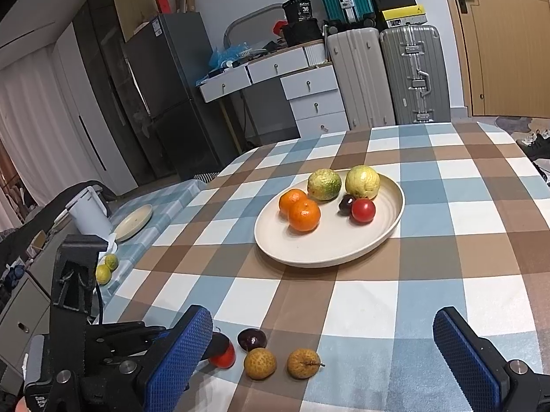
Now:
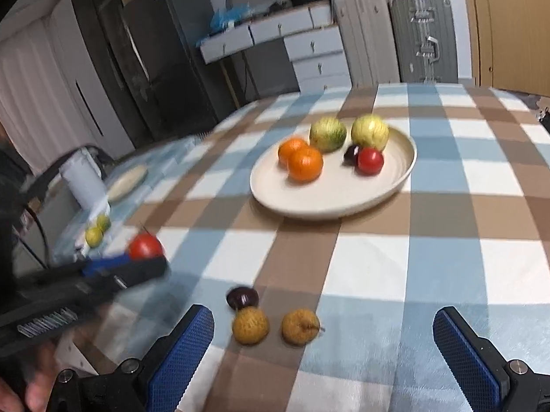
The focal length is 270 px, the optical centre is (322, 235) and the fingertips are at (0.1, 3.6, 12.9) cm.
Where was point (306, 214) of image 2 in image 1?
[306, 263]
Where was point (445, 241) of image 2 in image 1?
[431, 282]
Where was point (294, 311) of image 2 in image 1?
[298, 350]
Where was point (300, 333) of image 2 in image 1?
[303, 369]
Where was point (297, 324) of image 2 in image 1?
[300, 361]
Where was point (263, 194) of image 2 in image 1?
[266, 243]
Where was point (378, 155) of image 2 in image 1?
[370, 204]
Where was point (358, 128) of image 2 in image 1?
[351, 179]
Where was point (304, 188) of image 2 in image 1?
[304, 238]
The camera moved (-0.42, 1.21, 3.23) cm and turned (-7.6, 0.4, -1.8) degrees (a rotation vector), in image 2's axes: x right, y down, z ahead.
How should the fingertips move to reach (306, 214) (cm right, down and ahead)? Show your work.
Match in image 1: (306, 263)
Lens distortion: small
Corrected for the turn = (306, 263) rotated by (7.6, -0.4, 1.8) degrees = (304, 227)
Disparity in y = 227 - 214 = 13 px
Pixels from centre = 227 - 235 = -8 px
Depth = (focal length * move down - pixels from centre * move ahead) / disparity = (270 * 1.21 - (-8) * 3.23) / 13 = (326.7 - (-25.84)) / 13 = 352.54 / 13 = 27.1 cm
Right of the camera = (x - centre x) * depth / focal length = (306 - 322) * 27.1 / 270 = -1.6 cm
Down from the camera = (y - centre y) * depth / focal length = (214 - 235) * 27.1 / 270 = -2.1 cm
Offset = (right, down, depth) - fingertips = (-1.6, -2.1, 27.1) - (0.1, 3.6, 12.9) = (-1.7, -5.7, 14.2) cm
Between the fingers? no
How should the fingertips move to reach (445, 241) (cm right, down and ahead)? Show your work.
Match in image 1: (431, 282)
Lens distortion: small
Corrected for the turn = (431, 282) rotated by (7.6, -0.4, 1.8) degrees = (426, 249)
Disparity in x = 426 - 445 = -19 px
Pixels from centre = 426 - 322 = 104 px
Depth = (focal length * move right - pixels from centre * move ahead) / disparity = (270 * (-0.42) - 104 * 3.23) / (-19) = (-113.4 - 335.92) / (-19) = -449.32 / (-19) = 23.6 cm
Right of the camera ≈ 11.6 cm
Down from the camera ≈ 0.6 cm
Offset = (right, down, depth) - fingertips = (11.6, 0.6, 23.6) - (0.1, 3.6, 12.9) = (11.5, -3.0, 10.7) cm
Between the fingers? no
